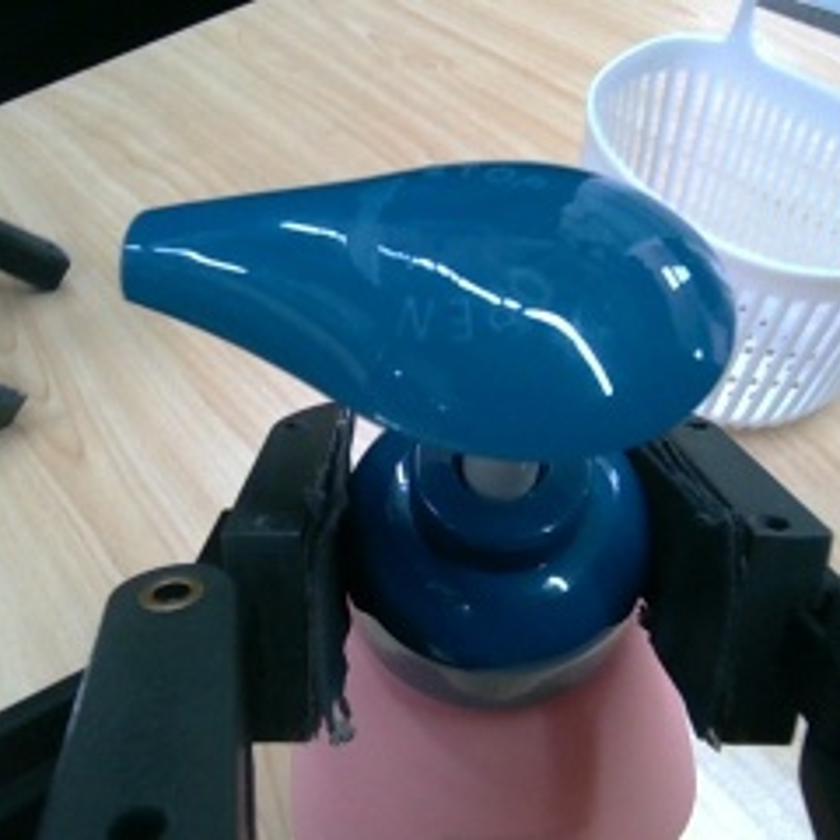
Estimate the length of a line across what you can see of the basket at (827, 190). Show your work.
Real span ≈ 13.0 cm
Opposite edges: (776, 67), (785, 420)
Span in pixels = √((785 - 776)² + (420 - 67)²) = 353 px
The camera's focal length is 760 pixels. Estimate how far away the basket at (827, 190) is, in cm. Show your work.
Depth = focal length × real span / span in pixels = 760 × 13.0 / 353 = 28.0 cm
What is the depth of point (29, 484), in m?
0.303
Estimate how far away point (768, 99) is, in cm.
28.6
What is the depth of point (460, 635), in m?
0.082
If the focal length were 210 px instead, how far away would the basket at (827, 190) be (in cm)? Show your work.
Depth = focal length × real span / span in pixels = 210 × 13.0 / 353 = 7.7 cm
